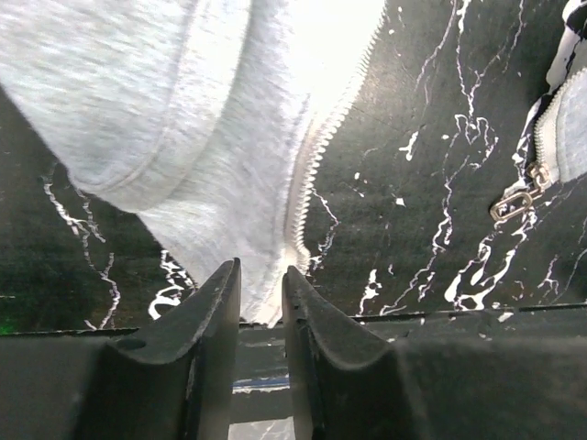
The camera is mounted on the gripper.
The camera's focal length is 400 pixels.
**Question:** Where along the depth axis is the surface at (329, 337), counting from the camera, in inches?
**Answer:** approximately 3.1 inches

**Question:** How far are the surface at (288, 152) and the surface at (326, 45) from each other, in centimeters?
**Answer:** approximately 3.8 centimeters

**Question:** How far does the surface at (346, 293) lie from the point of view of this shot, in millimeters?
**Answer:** approximately 272 millimeters

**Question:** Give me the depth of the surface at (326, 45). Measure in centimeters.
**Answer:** approximately 13.4 centimeters

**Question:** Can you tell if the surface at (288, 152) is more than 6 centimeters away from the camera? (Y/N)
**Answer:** Y

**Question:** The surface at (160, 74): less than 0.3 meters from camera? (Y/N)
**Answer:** Y

